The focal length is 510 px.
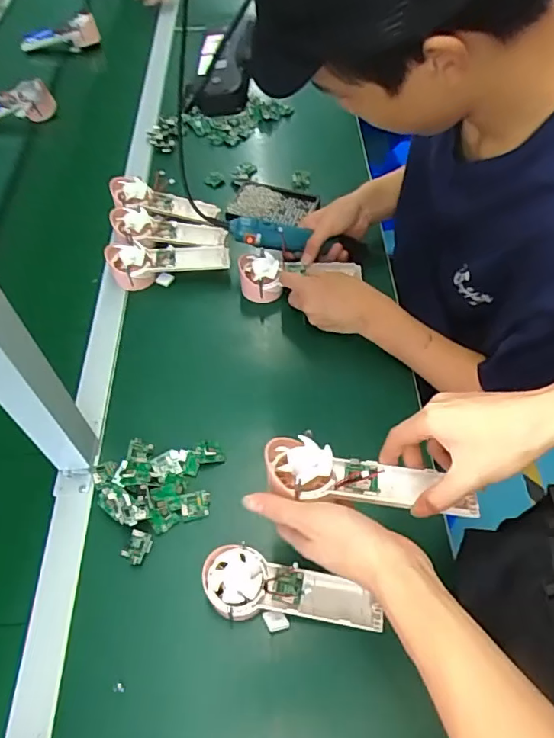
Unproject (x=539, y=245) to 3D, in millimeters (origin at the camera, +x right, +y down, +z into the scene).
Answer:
(241, -114, 471)

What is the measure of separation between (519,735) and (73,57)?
143.6 centimetres

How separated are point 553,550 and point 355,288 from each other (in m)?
0.391

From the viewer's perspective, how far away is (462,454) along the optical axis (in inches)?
14.54

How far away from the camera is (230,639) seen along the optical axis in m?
0.518

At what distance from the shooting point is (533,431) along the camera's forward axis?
352mm

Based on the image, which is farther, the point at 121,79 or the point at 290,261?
the point at 121,79

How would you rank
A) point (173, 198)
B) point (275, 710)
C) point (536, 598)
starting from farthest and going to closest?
1. point (173, 198)
2. point (275, 710)
3. point (536, 598)

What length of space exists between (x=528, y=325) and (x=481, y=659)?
12.61 inches

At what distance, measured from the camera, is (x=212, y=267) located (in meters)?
0.755

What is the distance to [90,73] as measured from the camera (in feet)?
4.034

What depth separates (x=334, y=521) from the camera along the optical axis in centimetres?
37.2

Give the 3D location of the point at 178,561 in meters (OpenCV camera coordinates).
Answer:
(-0.105, 0.206, 0.545)

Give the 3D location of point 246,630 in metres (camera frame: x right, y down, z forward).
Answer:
(-0.031, 0.267, 0.523)

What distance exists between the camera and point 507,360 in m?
0.539

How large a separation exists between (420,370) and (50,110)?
890 mm

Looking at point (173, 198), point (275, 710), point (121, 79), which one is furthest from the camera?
point (121, 79)

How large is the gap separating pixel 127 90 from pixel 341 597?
1291 mm

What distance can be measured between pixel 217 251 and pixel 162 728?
0.589 meters

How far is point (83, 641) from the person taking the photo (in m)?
0.489

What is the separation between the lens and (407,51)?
37.6 cm

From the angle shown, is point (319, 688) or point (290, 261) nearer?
point (319, 688)
